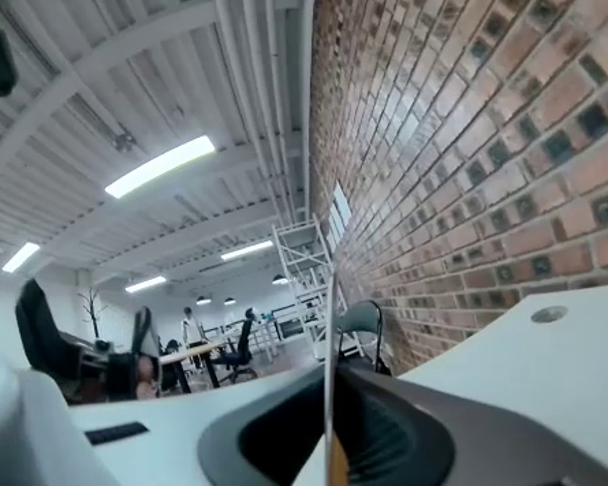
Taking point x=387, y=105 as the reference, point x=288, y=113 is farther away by 1.6 meters.
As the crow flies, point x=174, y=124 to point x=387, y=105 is 2.2 meters.
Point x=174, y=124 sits 1.9 meters from the camera.
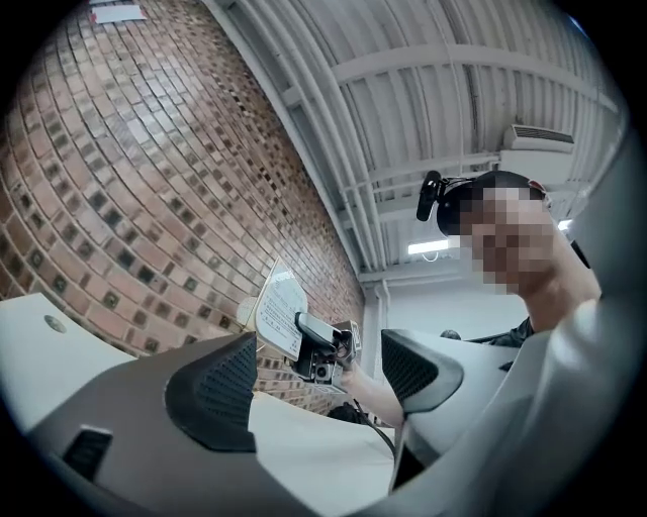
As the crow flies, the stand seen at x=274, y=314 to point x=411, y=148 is 2.1 meters.
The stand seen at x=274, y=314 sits 0.2 meters from the camera.
